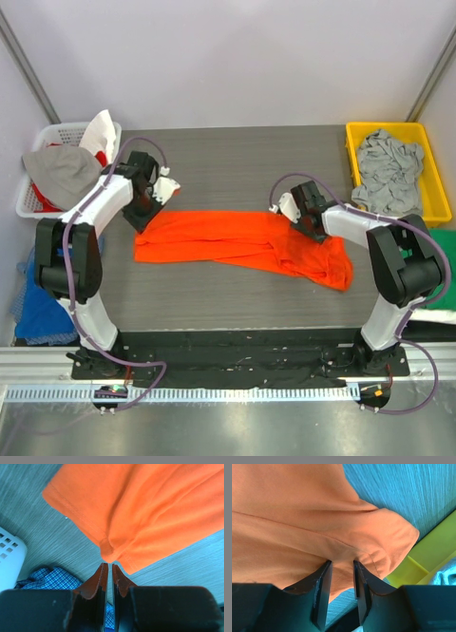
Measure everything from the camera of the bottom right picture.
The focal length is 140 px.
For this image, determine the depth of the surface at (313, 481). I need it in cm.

9.3

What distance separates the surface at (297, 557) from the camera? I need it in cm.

12.6

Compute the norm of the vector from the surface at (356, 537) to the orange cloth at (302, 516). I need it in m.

0.057

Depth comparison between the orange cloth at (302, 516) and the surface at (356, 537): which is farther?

surface at (356, 537)

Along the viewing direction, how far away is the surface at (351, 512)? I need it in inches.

4.8

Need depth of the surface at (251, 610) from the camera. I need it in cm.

3.1

